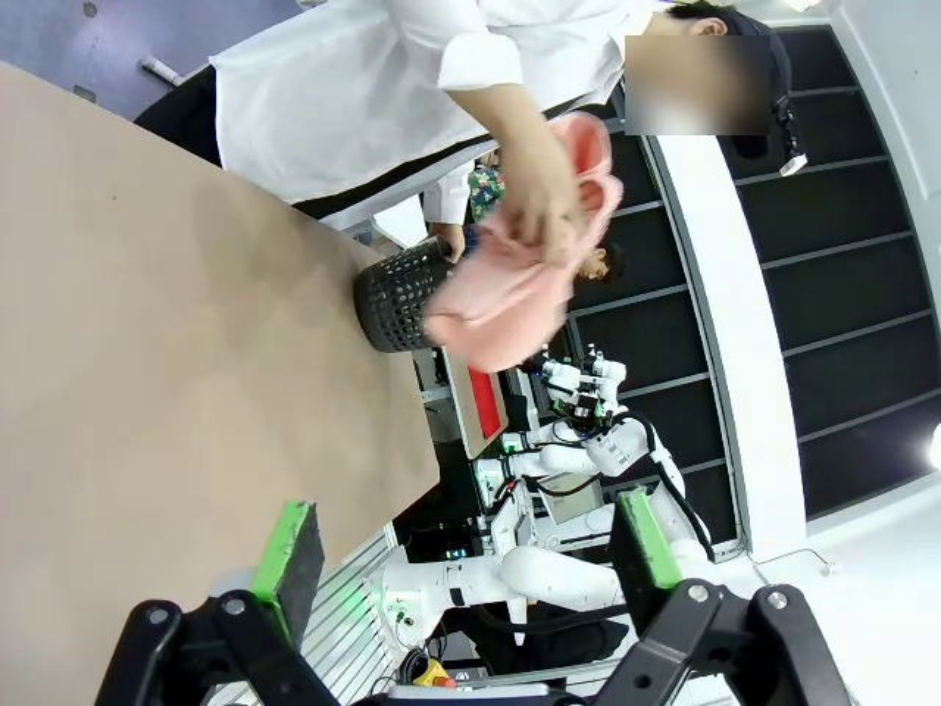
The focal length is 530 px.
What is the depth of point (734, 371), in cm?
427.3
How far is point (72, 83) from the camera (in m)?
1.25
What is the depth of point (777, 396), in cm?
417.9
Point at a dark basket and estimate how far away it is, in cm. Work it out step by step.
Pixel: (393, 290)
Endpoints: (395, 256), (418, 349)
Size in the image = sqrt((418 - 395)^2 + (349 - 256)^2) = 96 px
Real size ≈ 19.7 cm
Distance from the camera = focal length * real size / size in the image = 530 * 19.7 / 96 = 108.8 cm
